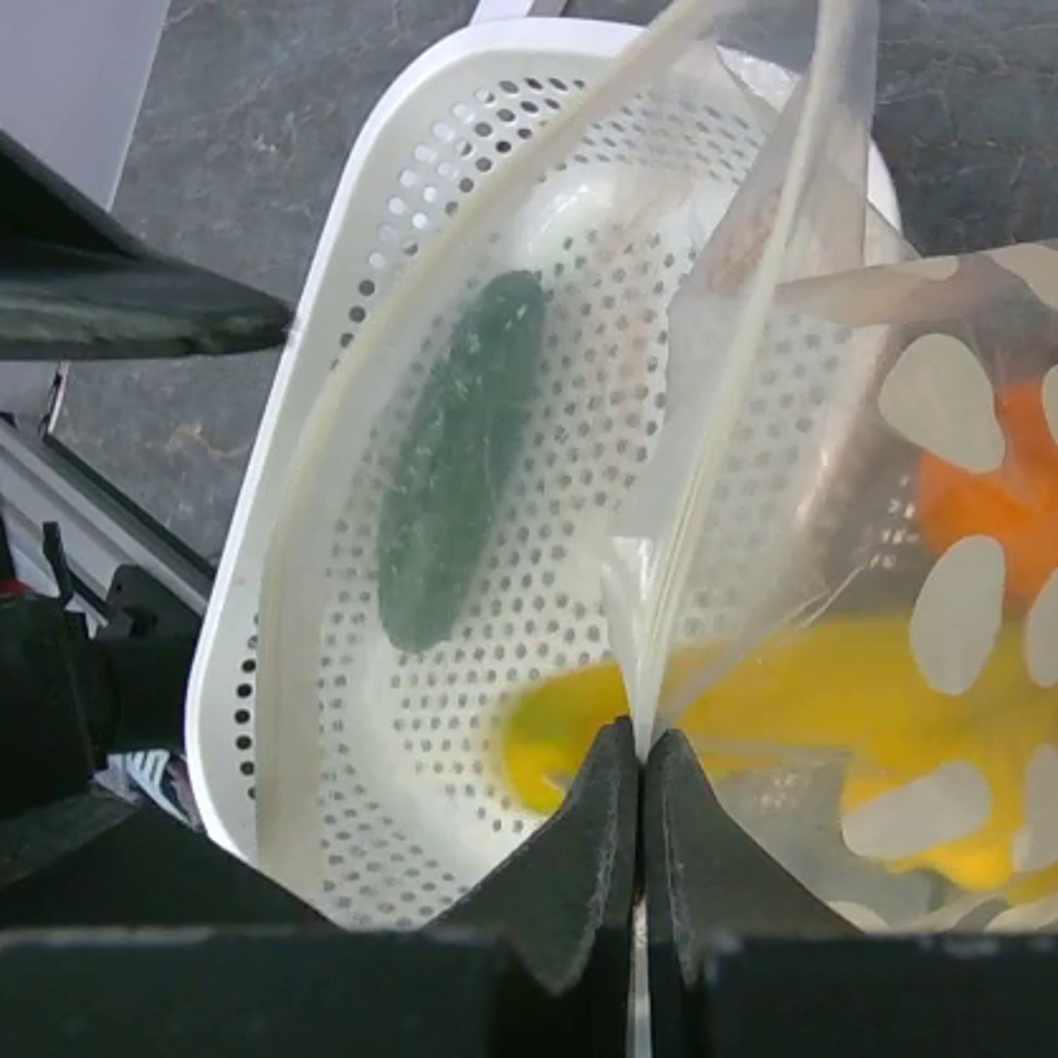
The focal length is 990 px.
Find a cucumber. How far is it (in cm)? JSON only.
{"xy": [456, 454], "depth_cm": 44.4}
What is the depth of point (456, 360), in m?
0.439
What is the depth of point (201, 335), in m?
0.104
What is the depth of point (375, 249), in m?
0.404
